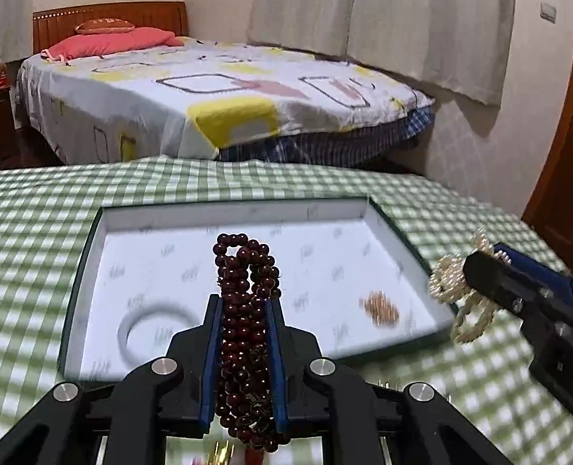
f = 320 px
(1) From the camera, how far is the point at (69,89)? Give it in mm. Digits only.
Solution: 849
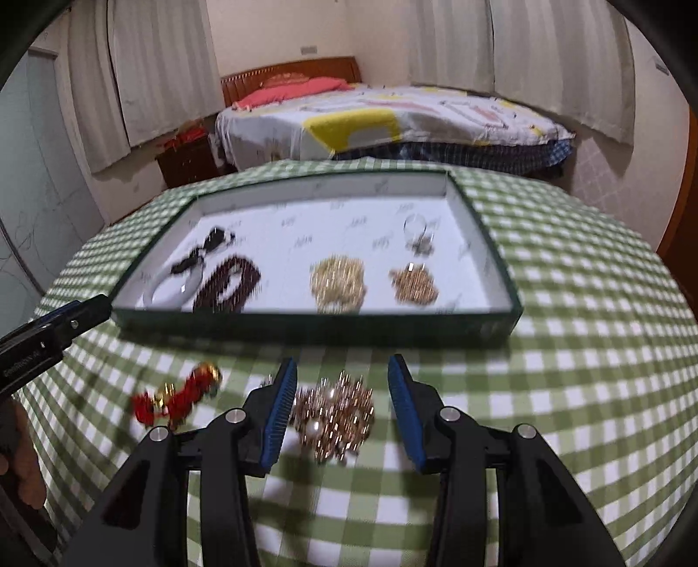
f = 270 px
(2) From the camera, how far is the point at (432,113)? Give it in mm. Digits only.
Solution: 540
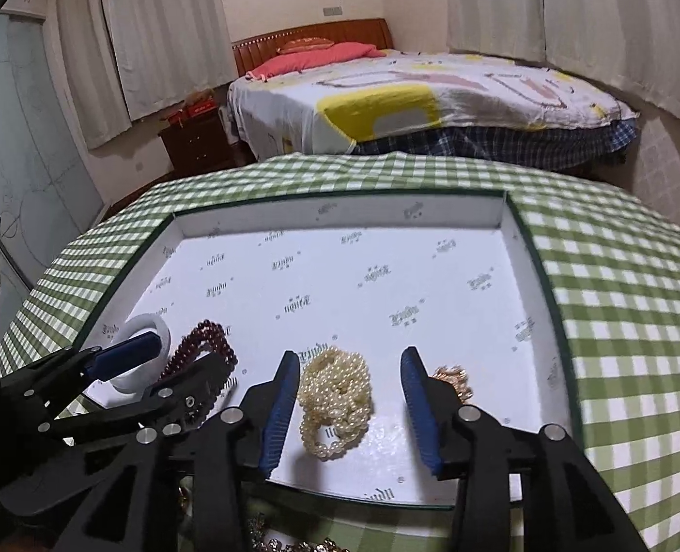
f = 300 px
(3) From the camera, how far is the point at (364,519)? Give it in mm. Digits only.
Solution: 99
